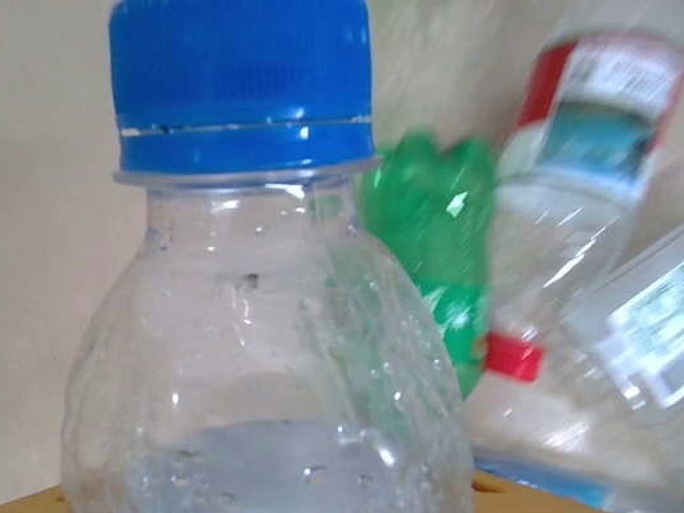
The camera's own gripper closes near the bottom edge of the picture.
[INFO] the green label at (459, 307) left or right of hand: Right.
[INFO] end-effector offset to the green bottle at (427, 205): 6.6 centimetres right, then 1.6 centimetres up, then 14.4 centimetres forward.
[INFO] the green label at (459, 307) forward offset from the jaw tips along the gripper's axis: 11.6 centimetres.
